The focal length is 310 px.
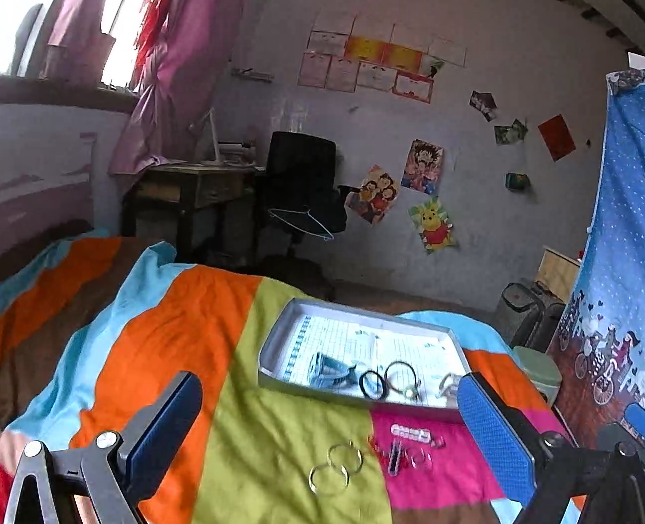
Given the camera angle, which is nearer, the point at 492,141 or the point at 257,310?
the point at 257,310

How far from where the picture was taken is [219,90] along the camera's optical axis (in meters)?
1.832

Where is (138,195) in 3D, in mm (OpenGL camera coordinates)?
(-753, 288, -1081)

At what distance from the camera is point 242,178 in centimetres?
158.1

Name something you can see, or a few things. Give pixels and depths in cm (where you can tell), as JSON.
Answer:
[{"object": "black hair tie", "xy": [374, 385]}, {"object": "grey tray", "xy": [280, 339], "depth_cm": 53.9}, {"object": "blue watch", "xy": [328, 369], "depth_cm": 47.0}, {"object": "beaded clip", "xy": [410, 432], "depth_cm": 36.8}, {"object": "thin ring hoop", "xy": [403, 376]}, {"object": "bedspread", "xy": [245, 438], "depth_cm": 30.3}]

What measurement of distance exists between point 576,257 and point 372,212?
196.6 cm

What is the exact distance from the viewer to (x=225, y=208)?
224.5 cm

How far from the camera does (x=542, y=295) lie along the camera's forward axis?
1213 millimetres

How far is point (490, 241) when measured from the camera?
2149 millimetres

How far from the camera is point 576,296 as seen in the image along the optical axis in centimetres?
95.0

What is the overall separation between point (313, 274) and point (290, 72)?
1.524 m

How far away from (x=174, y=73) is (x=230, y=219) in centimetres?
128.8

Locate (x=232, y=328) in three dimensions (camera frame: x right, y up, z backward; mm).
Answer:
(-173, -124, -557)

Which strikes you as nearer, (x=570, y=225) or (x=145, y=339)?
(x=145, y=339)

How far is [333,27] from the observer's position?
5.989 feet

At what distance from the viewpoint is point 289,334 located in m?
0.560

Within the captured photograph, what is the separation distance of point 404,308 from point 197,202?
1.562m

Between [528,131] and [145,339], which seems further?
[528,131]
